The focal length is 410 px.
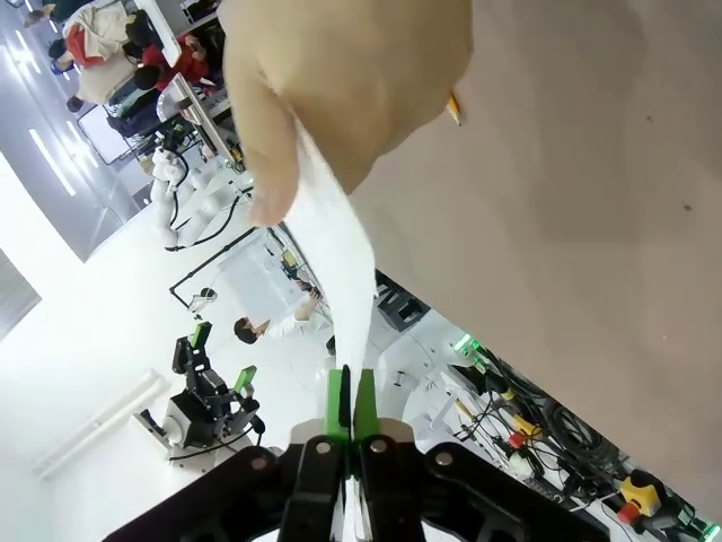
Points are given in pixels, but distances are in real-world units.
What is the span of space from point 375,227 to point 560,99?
49.0cm

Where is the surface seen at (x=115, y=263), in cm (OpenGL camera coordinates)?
(-236.8, 16.9, -344.5)

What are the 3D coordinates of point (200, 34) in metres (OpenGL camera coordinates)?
(-1.281, 1.957, -2.655)

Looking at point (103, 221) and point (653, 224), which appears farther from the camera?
point (103, 221)

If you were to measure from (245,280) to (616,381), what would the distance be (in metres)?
2.832

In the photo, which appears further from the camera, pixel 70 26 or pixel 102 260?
pixel 102 260

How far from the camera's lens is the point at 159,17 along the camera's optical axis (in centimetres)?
122.3

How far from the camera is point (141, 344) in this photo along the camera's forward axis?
3798 millimetres

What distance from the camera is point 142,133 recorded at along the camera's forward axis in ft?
10.814

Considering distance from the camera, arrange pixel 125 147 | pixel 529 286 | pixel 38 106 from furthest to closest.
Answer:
pixel 125 147 > pixel 38 106 > pixel 529 286

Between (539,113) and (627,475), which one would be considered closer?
(539,113)

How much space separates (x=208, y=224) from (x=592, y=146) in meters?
2.403

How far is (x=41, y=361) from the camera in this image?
3374 mm

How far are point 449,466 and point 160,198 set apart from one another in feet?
8.288

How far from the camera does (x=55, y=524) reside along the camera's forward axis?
3076 millimetres

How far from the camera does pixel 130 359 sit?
12.478 feet

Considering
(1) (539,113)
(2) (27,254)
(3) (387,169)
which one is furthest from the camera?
(2) (27,254)

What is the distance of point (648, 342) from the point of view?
0.259 meters

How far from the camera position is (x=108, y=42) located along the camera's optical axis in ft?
8.597

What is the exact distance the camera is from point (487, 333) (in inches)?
21.41

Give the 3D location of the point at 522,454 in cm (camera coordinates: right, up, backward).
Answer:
(46.1, -49.5, -103.5)

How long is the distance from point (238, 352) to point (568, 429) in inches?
109.94

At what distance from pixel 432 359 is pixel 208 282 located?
2.511 meters
